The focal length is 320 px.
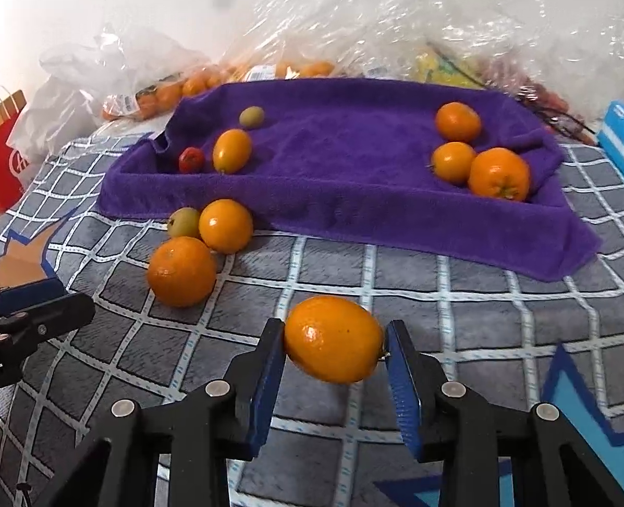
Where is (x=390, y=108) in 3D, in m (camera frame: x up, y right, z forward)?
(0.153, 0.081, 0.306)

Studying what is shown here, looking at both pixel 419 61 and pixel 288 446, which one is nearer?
pixel 288 446

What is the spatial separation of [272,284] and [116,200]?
0.530 ft

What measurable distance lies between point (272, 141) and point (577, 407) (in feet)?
1.000

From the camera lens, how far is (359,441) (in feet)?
0.379

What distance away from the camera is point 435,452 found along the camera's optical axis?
0.208 feet

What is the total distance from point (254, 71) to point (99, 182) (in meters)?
0.248

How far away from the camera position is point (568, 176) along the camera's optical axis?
21.7 centimetres

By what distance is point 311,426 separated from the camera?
123 millimetres

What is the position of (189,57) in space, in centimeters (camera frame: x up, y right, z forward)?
(28.5, -18.5, 38.4)

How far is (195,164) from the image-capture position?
10.00 inches

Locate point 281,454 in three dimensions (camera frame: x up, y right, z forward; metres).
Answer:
(-0.082, -0.014, 0.113)

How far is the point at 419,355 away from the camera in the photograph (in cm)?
9.2

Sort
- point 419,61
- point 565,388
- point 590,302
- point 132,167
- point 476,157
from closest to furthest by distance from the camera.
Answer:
point 565,388 < point 590,302 < point 476,157 < point 132,167 < point 419,61

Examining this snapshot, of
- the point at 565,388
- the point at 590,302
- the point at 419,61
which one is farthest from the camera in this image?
the point at 419,61

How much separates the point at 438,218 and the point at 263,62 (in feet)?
1.171

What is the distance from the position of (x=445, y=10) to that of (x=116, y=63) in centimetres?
41.9

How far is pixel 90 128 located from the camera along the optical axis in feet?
1.644

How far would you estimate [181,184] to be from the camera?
0.670ft

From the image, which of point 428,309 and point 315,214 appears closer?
point 428,309

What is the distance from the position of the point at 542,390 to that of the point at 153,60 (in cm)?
52.0

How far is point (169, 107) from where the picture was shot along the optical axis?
417 mm

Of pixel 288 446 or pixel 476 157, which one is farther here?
pixel 476 157
